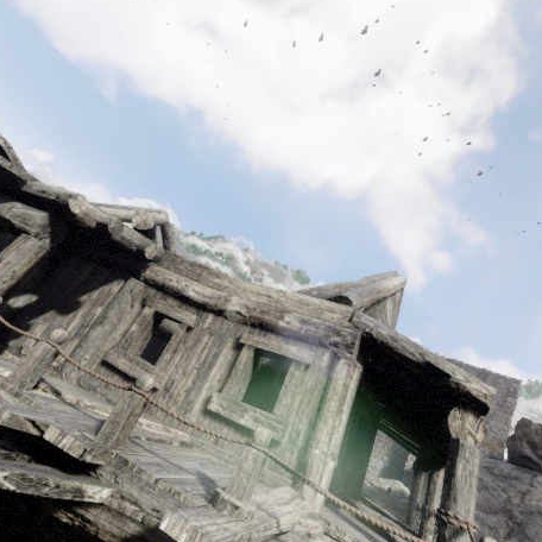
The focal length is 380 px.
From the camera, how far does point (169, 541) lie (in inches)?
124

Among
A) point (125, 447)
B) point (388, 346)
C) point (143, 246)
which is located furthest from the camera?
point (143, 246)

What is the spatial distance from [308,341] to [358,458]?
481 cm

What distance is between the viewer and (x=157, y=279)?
7975 millimetres

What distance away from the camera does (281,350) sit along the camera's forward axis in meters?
6.24

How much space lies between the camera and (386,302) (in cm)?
968

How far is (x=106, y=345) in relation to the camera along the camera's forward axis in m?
7.51

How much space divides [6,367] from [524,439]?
685 inches

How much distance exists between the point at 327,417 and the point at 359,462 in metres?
4.74

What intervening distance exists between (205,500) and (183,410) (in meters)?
2.95

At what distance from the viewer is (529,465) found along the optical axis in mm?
13422

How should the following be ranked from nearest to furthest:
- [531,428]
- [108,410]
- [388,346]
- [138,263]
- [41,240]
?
[108,410] → [388,346] → [41,240] → [138,263] → [531,428]

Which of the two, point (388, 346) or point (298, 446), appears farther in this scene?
point (388, 346)

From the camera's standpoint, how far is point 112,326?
7.64m

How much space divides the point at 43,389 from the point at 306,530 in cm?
370

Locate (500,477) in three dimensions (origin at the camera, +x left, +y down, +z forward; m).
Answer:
(-9.26, 8.34, 13.89)

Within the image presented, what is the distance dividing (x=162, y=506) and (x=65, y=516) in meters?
0.92

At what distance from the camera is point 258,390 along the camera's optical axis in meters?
8.67

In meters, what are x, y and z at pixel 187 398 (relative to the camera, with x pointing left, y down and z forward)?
(1.37, 2.16, 6.37)

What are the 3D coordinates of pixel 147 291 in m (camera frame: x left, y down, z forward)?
(2.47, 0.47, 8.04)

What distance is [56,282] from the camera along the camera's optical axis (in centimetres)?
872

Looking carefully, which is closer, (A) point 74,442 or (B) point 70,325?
(A) point 74,442

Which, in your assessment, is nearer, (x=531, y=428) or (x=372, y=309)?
(x=372, y=309)
